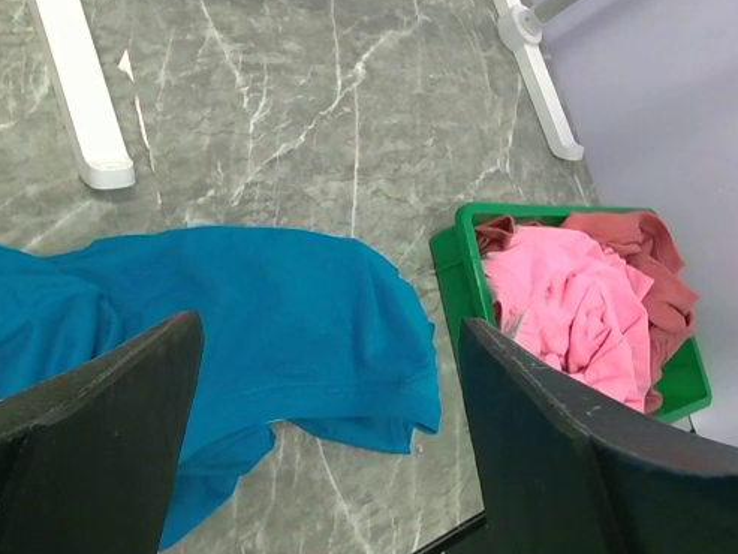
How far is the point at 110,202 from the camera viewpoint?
1.297 ft

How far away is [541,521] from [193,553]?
0.349 metres

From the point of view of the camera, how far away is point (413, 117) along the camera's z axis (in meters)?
0.608

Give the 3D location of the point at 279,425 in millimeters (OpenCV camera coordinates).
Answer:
(-66, 109, 433)

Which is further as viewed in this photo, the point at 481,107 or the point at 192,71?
the point at 481,107

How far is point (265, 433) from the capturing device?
1.160 ft

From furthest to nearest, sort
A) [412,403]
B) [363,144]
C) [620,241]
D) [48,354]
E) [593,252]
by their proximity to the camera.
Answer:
[620,241] > [593,252] > [363,144] > [412,403] > [48,354]

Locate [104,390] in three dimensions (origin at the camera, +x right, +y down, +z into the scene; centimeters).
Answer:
(-4.2, 1.8, 9.3)

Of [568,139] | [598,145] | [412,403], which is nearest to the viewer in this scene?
[412,403]

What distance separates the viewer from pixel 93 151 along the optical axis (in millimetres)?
376

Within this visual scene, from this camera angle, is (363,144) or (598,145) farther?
(598,145)

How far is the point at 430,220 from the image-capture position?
583 millimetres

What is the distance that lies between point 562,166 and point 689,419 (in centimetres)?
36.4

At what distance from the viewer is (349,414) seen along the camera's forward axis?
0.387 meters

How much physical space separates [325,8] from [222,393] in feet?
1.334

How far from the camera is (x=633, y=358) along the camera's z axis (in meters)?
0.625

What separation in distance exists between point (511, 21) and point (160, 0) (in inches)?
18.03

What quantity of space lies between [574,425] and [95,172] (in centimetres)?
36.7

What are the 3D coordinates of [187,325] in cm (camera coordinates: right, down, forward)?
(-4.3, 1.2, 13.8)

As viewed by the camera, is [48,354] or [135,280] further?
[135,280]

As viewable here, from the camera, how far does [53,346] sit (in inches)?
11.57

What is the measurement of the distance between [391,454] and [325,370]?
14.5cm

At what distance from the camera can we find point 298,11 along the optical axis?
0.545 metres
